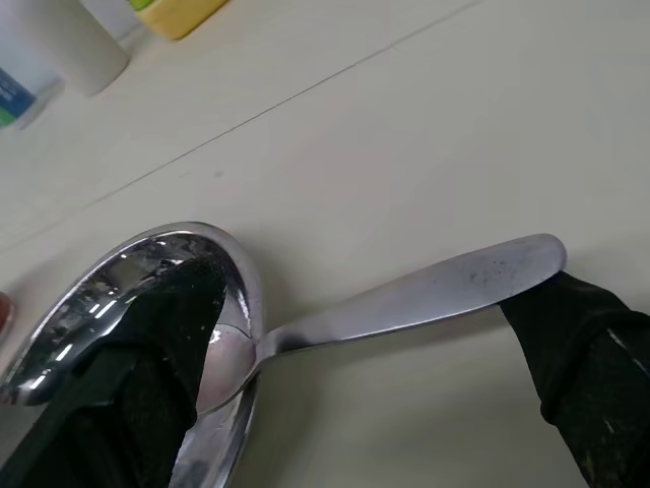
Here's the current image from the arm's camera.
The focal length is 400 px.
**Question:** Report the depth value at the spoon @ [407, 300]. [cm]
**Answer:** Looks like 10.0 cm.

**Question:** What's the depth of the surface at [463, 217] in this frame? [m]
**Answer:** It's 0.139 m away.

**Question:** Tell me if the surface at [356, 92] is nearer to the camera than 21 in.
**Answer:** Yes

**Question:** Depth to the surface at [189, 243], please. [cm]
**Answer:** 16.6 cm, roughly.

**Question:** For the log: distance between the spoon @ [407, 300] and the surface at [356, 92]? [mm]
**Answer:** ~152 mm

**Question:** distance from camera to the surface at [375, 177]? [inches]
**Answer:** 6.7 in from the camera.

